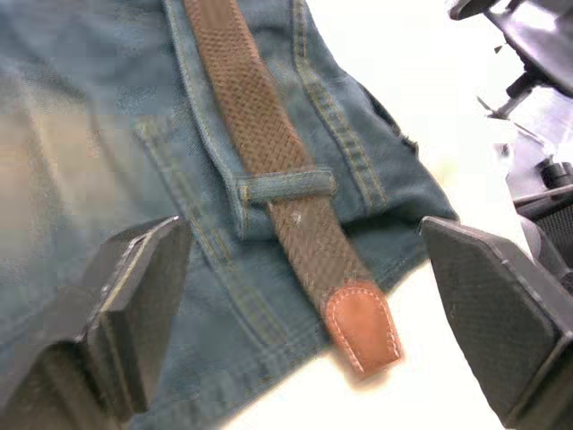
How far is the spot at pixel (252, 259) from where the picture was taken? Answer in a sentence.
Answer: The spot at pixel (252, 259) is at a depth of 20 cm.
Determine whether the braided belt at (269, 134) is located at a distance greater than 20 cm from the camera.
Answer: yes
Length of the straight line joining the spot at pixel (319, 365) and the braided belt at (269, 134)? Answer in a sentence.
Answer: Measured in 3D, the distance from the spot at pixel (319, 365) to the braided belt at (269, 134) is 15 cm.
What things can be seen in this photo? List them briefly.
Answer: Denim garment, brown belt, gripper fingers, white surface, dark equipment
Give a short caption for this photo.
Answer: Belt threaded through denim, between gripper fingers
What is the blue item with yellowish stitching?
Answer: It is a denim garment, probably a pair of jeans.
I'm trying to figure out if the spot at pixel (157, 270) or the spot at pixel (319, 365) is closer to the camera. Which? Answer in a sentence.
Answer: Between the spot at pixel (157, 270) and the spot at pixel (319, 365), the one that comes first in depth is the spot at pixel (157, 270).
